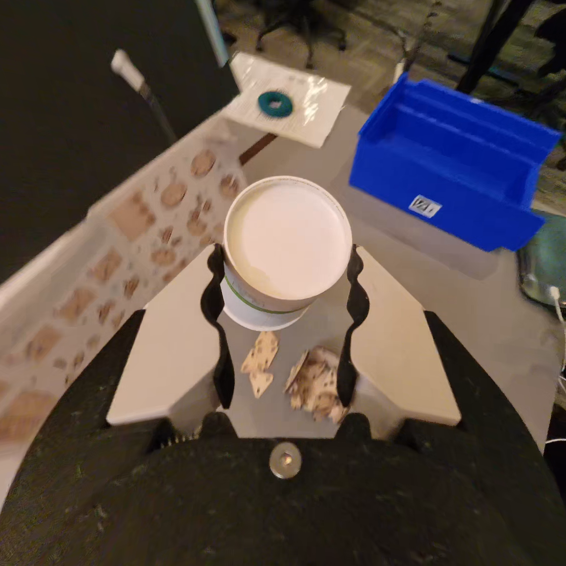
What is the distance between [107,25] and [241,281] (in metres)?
0.26

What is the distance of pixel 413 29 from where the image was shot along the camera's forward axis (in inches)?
86.19

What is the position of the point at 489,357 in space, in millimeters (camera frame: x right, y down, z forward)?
(286, 103, 367)

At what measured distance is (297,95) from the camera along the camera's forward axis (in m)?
0.58

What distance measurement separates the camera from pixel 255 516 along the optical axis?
0.146 ft

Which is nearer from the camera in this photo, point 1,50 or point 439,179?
point 1,50

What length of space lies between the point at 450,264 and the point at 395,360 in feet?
1.42

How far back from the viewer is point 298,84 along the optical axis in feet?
1.97

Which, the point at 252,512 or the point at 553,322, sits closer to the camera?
the point at 252,512

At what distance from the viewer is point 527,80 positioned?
1.96 metres

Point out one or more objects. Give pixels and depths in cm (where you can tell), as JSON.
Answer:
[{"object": "blue bin", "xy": [456, 177]}, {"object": "grey table", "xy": [451, 303], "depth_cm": 39.9}, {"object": "white paper cup", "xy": [283, 250], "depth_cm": 12.7}]

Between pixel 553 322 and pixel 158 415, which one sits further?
pixel 553 322

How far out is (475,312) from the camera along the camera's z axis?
395 mm

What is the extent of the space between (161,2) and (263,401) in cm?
41.9

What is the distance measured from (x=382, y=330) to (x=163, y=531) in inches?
2.67

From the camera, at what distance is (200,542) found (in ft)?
0.14

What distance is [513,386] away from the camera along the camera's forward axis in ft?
1.16

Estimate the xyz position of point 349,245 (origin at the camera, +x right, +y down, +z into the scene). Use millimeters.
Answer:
(33, -18, 129)
